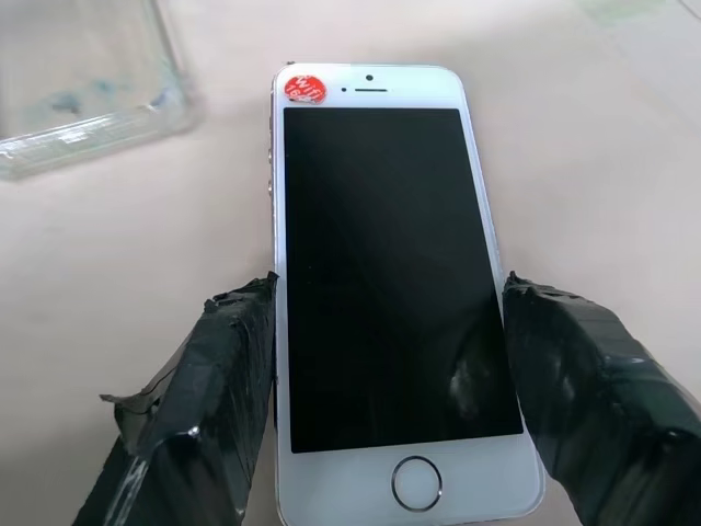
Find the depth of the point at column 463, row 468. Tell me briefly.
Looks like 87 millimetres.
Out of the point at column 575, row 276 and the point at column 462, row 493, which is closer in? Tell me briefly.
Should be the point at column 462, row 493.
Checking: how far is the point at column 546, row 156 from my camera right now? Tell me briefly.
Around 131 millimetres.
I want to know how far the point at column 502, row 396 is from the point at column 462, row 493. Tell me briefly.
approx 21 millimetres
